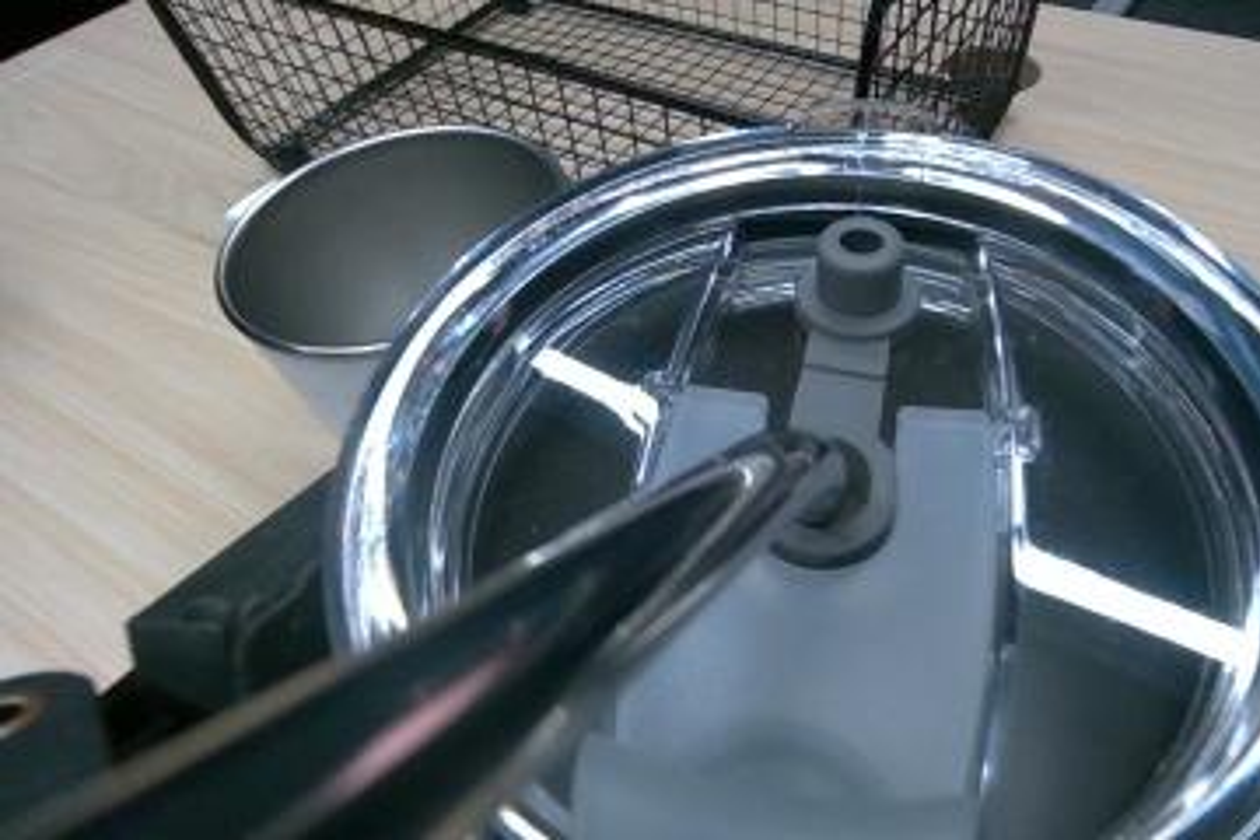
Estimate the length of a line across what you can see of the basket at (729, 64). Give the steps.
Real size ≈ 37.7 cm
Edge pixels: (208, 89), (1013, 89)
Apparent size = 1013 - 208 = 805 px
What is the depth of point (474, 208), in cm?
22.6
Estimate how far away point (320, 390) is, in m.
0.17
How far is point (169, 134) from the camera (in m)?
0.41
